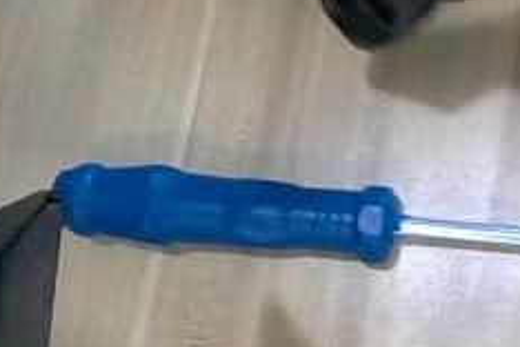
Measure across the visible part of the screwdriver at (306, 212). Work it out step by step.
True span: about 1.5 cm
Edge pixels: (303, 251), (309, 187)
Apparent span = sqrt((309 - 303)^2 + (251 - 187)^2) = 64 px
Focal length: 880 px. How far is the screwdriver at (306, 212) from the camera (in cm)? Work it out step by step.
Depth = focal length * true span / apparent span = 880 * 1.5 / 64 = 20.6 cm
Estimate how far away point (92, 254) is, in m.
0.23
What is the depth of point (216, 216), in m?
0.21
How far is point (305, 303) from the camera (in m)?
0.22
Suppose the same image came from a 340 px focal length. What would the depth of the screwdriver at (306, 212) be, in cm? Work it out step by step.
Depth = focal length * true span / apparent span = 340 * 1.5 / 64 = 8.0 cm
